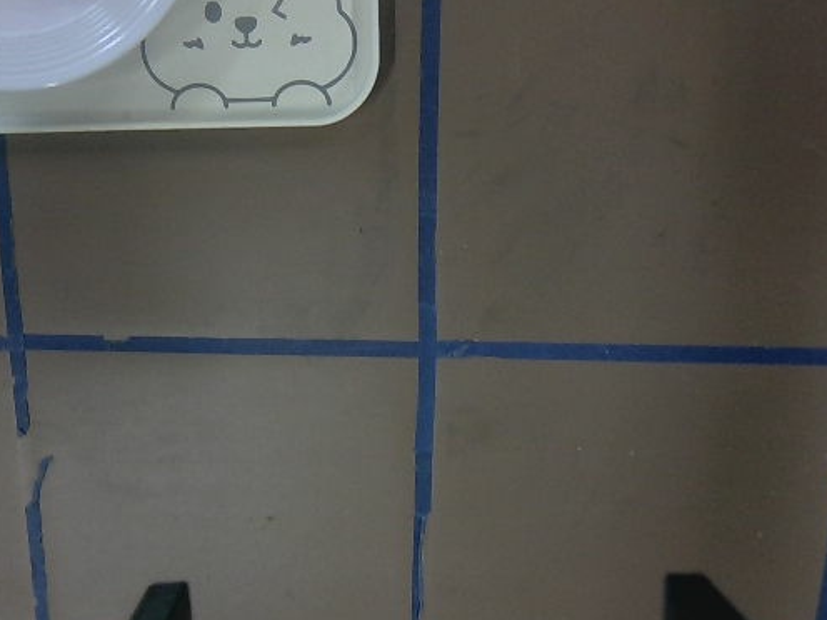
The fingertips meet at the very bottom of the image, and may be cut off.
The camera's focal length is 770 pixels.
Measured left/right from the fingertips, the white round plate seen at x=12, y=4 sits 20.4 centimetres left.
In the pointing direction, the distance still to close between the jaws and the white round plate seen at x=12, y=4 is 27.6 centimetres.
